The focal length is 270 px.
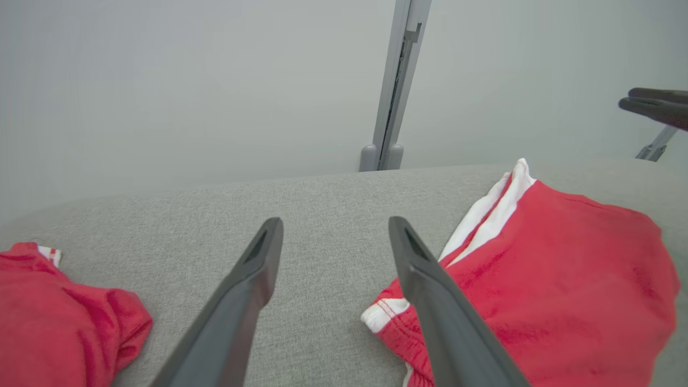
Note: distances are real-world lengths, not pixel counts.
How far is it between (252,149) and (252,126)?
2.16 inches

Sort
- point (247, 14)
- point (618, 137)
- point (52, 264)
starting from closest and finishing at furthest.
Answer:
point (52, 264), point (247, 14), point (618, 137)

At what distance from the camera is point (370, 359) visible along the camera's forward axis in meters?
0.164

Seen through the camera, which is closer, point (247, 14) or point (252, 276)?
point (252, 276)

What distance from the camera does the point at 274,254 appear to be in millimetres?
89

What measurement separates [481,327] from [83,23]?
0.638m

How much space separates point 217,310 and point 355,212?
0.221 meters

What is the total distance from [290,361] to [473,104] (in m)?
0.685

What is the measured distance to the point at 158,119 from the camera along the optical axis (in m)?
0.524

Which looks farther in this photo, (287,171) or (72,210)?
(287,171)

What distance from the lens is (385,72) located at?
22.45 inches

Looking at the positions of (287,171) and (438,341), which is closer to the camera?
(438,341)

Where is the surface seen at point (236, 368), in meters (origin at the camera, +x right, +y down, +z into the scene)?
(-0.026, 0.042, 0.061)

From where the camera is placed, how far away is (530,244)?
8.87 inches

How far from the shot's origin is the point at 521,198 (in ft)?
0.926

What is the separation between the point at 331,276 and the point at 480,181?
249 millimetres

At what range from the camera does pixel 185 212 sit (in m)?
0.270

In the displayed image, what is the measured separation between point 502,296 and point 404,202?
0.463 ft

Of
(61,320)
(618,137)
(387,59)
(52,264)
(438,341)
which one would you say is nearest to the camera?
(438,341)

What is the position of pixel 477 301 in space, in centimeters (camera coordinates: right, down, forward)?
(9.0, 7.2, 17.5)

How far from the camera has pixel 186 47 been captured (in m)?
0.463

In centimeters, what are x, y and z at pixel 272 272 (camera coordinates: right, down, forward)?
(-2.3, 2.5, 8.4)

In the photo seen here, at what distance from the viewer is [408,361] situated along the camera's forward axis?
5.74 inches
